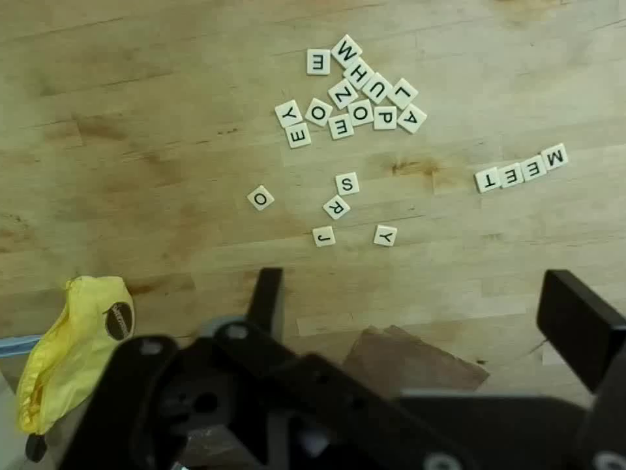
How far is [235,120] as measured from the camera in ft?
1.351

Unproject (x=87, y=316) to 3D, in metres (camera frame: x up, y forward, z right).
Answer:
(-0.073, 0.434, -0.203)

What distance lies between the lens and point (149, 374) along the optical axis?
99 millimetres

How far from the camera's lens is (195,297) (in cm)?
49.7

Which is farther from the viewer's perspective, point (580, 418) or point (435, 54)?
point (435, 54)

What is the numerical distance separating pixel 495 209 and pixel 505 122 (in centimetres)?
7.9

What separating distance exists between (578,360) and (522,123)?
308mm

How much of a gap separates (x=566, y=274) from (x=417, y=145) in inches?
10.93

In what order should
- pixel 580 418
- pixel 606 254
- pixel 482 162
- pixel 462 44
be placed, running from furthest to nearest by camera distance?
1. pixel 606 254
2. pixel 482 162
3. pixel 462 44
4. pixel 580 418

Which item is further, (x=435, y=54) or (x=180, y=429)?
(x=435, y=54)

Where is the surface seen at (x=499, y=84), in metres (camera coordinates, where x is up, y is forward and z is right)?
(0.122, 0.385, 0.151)

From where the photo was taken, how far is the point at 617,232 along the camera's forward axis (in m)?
0.434

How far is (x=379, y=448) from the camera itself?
0.072 metres

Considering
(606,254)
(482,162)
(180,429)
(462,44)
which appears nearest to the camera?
(180,429)

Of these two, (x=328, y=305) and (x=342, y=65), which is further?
(x=328, y=305)

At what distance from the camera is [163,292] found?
49.7cm

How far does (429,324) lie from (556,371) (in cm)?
15.1

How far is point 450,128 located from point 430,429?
0.363 meters

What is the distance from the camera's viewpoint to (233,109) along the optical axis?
16.09 inches

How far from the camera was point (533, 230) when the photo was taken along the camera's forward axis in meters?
0.439

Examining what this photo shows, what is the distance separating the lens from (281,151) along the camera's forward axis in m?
0.421

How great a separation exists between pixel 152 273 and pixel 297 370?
16.74 inches

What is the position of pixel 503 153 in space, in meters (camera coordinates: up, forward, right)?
(0.070, 0.409, 0.164)
